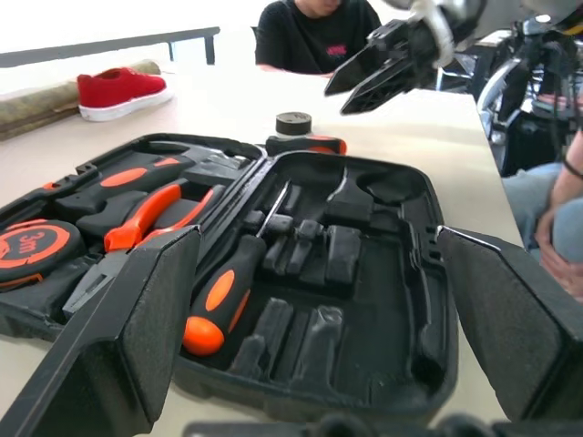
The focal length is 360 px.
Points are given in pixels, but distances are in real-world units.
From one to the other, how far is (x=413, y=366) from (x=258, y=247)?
0.363ft

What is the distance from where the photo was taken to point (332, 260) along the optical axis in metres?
0.216

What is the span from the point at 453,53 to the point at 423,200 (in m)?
0.128

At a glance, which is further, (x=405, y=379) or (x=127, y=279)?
(x=405, y=379)

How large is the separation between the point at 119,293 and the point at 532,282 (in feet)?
0.251

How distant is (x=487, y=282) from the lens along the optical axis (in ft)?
0.256

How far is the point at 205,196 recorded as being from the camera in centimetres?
27.2

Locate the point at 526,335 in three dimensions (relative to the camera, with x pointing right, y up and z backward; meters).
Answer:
(0.043, -0.021, -0.065)

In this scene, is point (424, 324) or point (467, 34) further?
point (467, 34)

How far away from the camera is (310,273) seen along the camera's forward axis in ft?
0.721

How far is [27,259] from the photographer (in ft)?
0.667

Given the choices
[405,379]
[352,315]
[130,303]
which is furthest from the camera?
[352,315]

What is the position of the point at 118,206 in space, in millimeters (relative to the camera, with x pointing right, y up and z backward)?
(-124, 10, -258)

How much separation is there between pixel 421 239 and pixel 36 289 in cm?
22.2

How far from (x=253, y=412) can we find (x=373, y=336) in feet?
0.231

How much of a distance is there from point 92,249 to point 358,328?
0.569ft

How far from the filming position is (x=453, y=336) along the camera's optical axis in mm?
164

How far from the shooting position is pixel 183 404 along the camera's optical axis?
16.0 cm

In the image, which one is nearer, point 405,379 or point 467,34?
point 405,379

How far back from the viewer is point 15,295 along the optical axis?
0.597 ft

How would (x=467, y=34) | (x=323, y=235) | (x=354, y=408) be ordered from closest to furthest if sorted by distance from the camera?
(x=354, y=408), (x=323, y=235), (x=467, y=34)

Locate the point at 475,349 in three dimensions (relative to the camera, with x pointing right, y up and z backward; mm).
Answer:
(42, -30, -82)

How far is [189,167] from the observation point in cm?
32.4
